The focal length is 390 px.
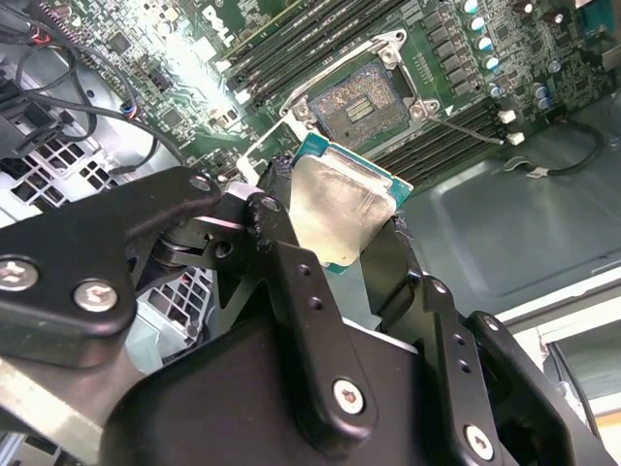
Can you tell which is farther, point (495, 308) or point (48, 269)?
point (495, 308)

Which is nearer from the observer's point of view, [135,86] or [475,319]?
[475,319]

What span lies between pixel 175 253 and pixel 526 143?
0.29m

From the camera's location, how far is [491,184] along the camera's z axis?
292mm

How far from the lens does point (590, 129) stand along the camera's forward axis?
0.845ft

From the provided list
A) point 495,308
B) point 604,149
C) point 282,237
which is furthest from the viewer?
point 604,149

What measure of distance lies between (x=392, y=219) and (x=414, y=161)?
0.18m

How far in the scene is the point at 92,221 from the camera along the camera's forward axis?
7.4 centimetres

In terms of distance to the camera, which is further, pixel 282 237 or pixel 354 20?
pixel 354 20

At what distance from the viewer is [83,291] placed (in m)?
0.06

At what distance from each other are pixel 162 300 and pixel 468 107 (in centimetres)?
28.2

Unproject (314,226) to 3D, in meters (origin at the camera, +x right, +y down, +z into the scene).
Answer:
(0.002, -0.002, 0.148)

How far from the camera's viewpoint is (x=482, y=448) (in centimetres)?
6.5

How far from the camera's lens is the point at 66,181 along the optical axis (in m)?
0.29

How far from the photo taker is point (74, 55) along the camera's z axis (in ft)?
0.85

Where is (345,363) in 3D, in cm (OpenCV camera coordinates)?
(0.7, 2.3, 6.8)

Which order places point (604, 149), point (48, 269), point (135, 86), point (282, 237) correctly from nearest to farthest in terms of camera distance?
1. point (48, 269)
2. point (282, 237)
3. point (604, 149)
4. point (135, 86)

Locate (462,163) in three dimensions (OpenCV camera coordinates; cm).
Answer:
(12.3, -5.4, 30.8)

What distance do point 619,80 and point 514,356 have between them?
0.879ft

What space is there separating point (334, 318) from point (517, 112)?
273 mm

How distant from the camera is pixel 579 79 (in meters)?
0.27

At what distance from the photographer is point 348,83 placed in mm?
271

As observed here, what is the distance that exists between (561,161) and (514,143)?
3.3cm
